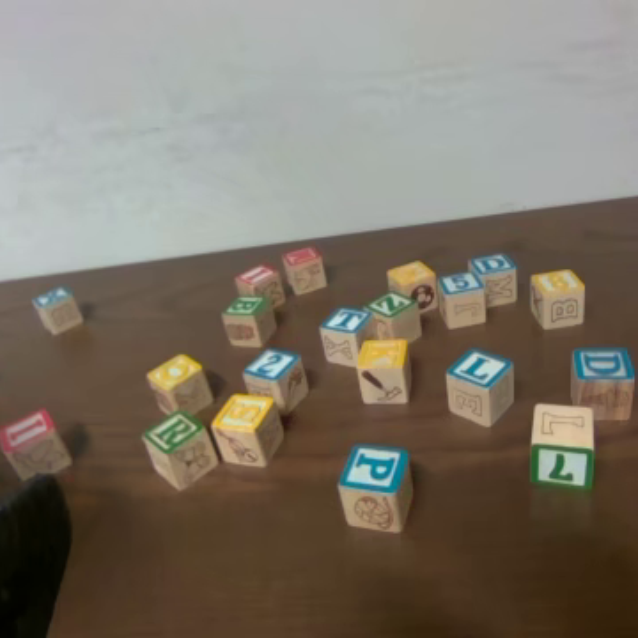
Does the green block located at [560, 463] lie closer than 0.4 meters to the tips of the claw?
yep
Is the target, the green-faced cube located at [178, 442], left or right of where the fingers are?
left
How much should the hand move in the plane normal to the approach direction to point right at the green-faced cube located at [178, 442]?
4.0 inches to the left / 5.2 inches down
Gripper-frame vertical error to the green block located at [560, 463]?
4.6 inches down
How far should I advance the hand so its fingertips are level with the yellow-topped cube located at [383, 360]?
9.8 inches
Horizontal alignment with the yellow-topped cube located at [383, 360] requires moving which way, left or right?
right
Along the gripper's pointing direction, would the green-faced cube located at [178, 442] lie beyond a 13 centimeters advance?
yep
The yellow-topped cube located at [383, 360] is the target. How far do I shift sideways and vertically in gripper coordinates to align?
0.7 inches to the right / 4.2 inches down
